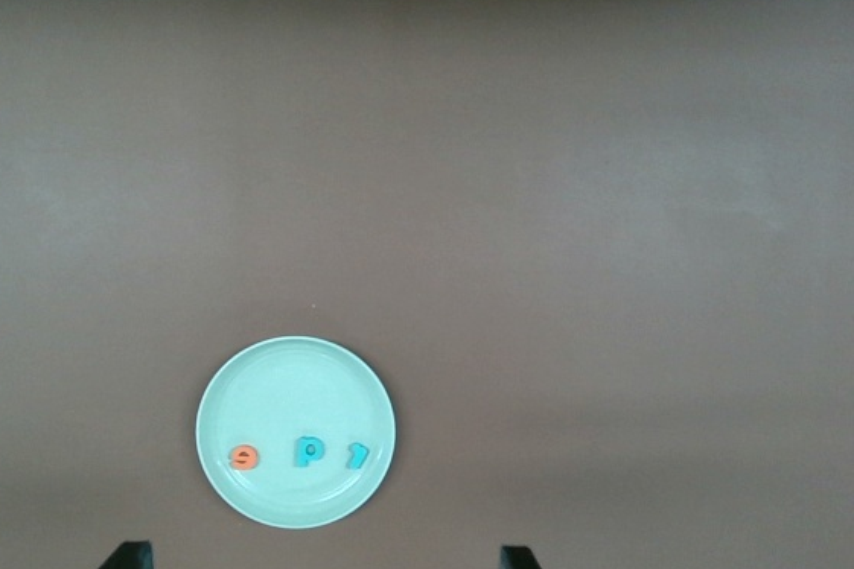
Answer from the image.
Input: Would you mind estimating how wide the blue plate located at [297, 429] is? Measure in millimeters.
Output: 202 mm.
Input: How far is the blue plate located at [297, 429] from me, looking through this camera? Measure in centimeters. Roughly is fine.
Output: 61 cm.
